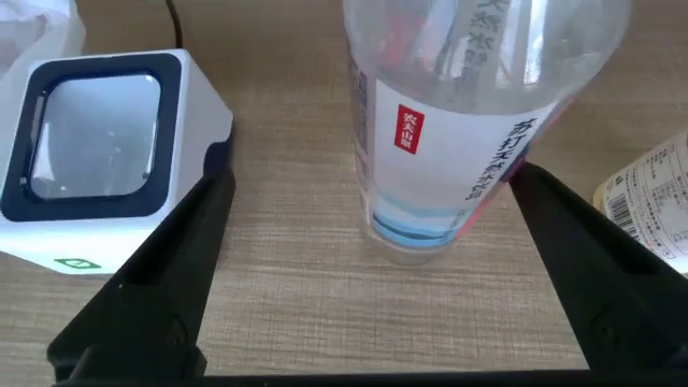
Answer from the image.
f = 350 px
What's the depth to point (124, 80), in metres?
0.18 metres.
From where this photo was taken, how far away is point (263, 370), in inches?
7 inches.
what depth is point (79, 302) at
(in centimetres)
20 centimetres.
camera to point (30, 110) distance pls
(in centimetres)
18 centimetres.
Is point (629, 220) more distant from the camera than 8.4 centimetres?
Yes.
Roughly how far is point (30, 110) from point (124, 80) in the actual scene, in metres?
0.05 metres.
